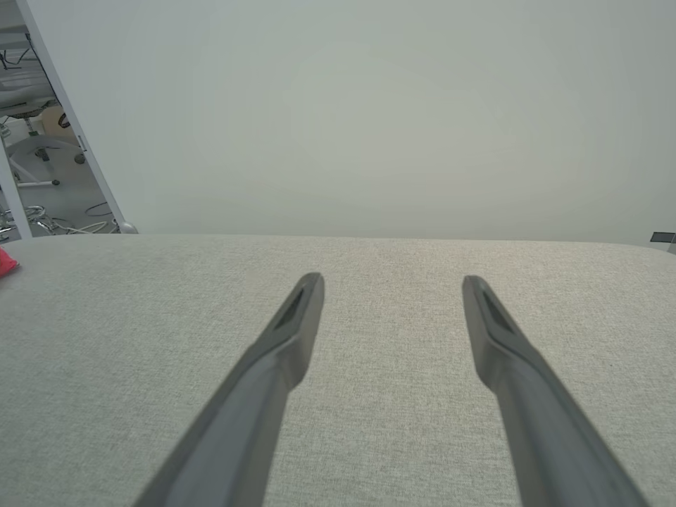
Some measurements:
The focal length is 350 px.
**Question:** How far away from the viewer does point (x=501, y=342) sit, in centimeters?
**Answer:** Measured from the camera, point (x=501, y=342) is 8 cm away.

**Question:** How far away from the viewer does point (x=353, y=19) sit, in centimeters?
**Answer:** Measured from the camera, point (x=353, y=19) is 51 cm away.

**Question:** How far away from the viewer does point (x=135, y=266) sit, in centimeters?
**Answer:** Measured from the camera, point (x=135, y=266) is 46 cm away.

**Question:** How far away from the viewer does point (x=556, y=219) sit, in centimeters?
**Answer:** Measured from the camera, point (x=556, y=219) is 57 cm away.

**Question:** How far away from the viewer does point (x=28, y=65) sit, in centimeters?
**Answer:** Measured from the camera, point (x=28, y=65) is 196 cm away.

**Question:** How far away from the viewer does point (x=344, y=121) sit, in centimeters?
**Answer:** Measured from the camera, point (x=344, y=121) is 60 cm away.

